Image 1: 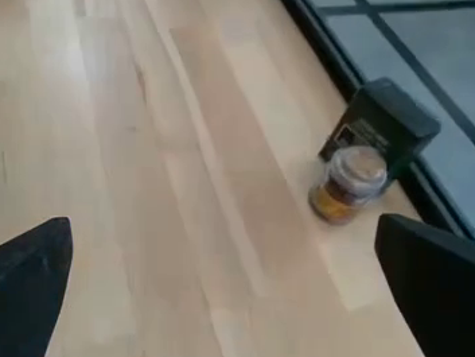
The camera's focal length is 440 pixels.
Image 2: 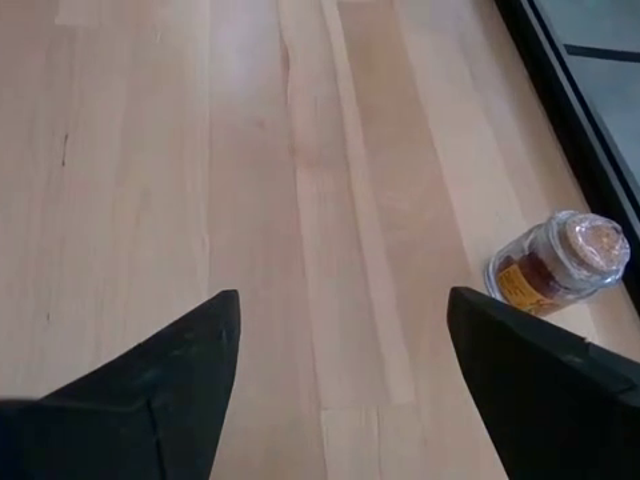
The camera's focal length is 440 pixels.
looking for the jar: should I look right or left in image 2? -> right
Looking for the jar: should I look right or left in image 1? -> right
